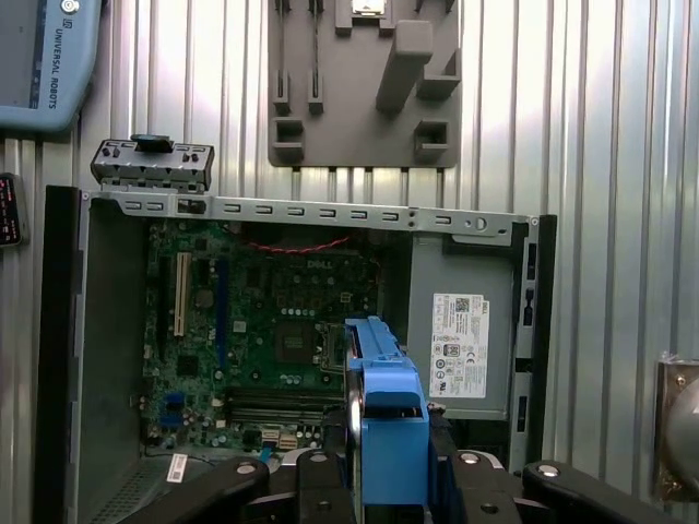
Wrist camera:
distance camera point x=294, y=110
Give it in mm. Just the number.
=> 465
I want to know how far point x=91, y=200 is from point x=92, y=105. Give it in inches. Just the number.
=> 9.0
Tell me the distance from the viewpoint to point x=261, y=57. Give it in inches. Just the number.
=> 18.5
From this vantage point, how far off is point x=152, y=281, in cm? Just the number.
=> 44.9
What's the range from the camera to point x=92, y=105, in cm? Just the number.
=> 46.4
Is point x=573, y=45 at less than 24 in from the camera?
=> Yes
